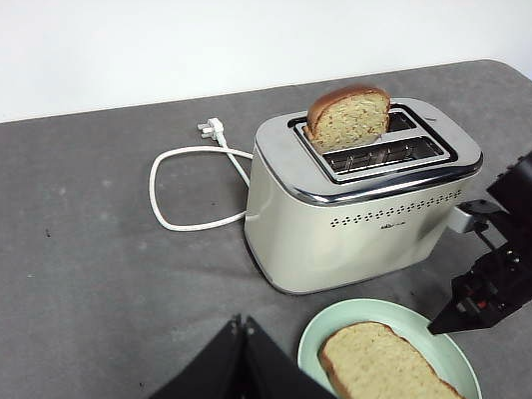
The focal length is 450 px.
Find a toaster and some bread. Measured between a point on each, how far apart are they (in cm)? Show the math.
Toaster: pixel (337, 218), depth ≈ 46.6 cm
Bread: pixel (348, 118), depth ≈ 51.2 cm
Gap in the image plane ≈ 11.7 cm
Depth gap = 51.2 − 46.6 = 4.6 cm
Total distance = √(gap in the image plane² + depth gap²) = √(11.7² + 4.6²) = 12.6 cm
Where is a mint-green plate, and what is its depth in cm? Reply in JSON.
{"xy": [439, 349], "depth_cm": 52.1}
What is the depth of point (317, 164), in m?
0.482
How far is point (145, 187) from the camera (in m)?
0.702
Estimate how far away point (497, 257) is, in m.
0.446
